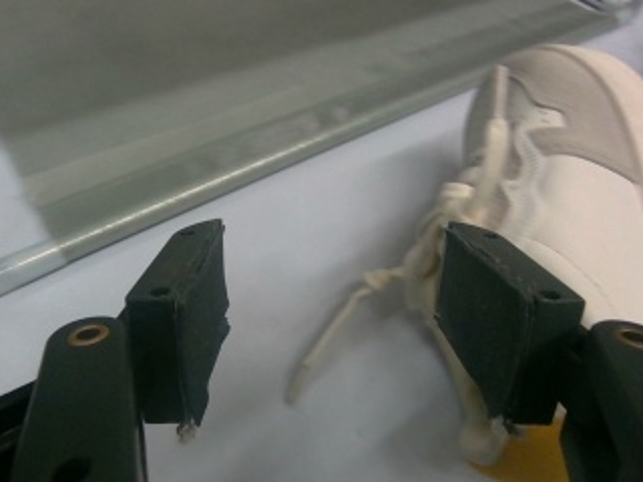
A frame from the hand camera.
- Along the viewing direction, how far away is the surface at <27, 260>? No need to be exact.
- about 6 in
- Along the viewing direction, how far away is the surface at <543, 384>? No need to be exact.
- about 3 in
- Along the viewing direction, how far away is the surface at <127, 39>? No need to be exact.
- about 10 in
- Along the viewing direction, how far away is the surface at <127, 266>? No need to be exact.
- about 6 in
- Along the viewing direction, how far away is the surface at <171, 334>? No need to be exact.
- about 3 in
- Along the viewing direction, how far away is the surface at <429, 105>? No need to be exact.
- about 10 in
